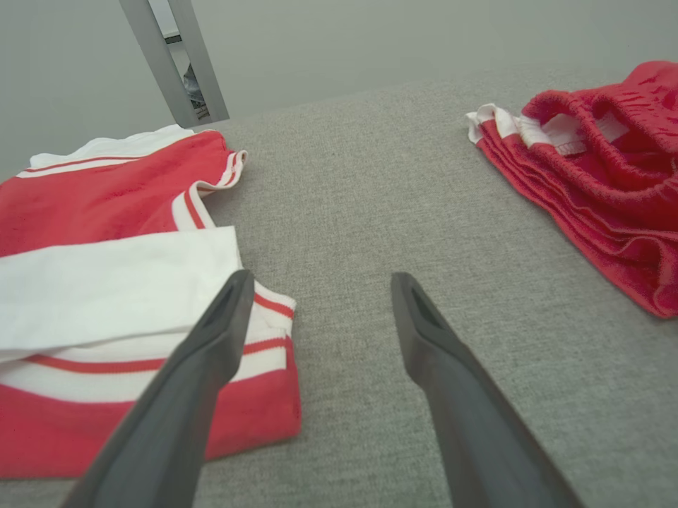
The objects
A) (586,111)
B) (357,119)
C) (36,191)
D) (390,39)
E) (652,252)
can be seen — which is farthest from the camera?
(390,39)

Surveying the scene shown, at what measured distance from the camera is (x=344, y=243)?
0.169 meters

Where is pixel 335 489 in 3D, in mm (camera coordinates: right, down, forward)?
(-1, 70, 103)

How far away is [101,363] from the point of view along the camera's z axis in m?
0.113

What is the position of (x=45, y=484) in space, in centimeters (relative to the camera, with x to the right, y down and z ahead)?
(-10.1, 8.0, 10.8)

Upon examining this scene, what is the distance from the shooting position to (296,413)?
0.112 meters

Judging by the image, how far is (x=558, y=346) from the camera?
126 mm

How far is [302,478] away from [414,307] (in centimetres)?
6.4

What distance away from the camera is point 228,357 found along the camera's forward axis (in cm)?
8.1

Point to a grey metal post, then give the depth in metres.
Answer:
[157,63], 0.525 metres

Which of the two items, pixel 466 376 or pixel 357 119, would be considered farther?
pixel 357 119

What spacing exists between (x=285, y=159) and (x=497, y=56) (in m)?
0.542

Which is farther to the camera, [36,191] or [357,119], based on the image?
[357,119]

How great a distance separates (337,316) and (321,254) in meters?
0.036

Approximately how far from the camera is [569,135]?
0.183 m

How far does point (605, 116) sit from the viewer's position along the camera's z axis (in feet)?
0.609

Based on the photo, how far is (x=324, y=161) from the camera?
224 millimetres

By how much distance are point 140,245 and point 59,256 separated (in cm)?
3.1
